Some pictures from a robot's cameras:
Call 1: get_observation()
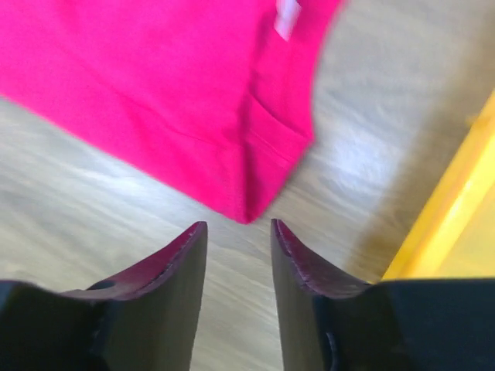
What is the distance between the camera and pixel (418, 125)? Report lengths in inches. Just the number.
8.1

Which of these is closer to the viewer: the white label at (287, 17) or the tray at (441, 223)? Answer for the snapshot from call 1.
tray

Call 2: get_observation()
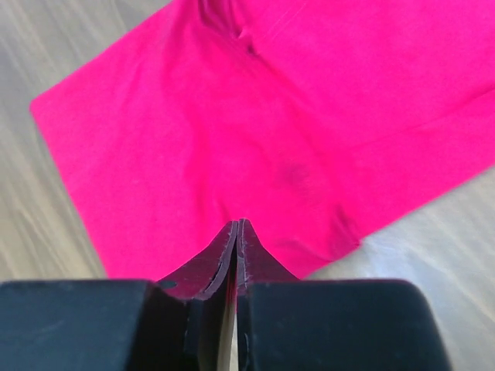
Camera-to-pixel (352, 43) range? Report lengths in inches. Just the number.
9.4

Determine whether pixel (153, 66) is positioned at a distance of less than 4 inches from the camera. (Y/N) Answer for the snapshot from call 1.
N

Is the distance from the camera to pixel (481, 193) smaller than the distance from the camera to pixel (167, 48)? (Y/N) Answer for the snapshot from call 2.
Y

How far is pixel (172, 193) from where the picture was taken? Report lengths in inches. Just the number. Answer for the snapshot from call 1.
9.7

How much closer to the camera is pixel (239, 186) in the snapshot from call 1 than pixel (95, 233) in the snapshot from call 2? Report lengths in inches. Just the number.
2.0

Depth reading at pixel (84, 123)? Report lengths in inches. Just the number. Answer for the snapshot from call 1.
9.6

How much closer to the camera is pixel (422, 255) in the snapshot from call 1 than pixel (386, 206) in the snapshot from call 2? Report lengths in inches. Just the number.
2.7

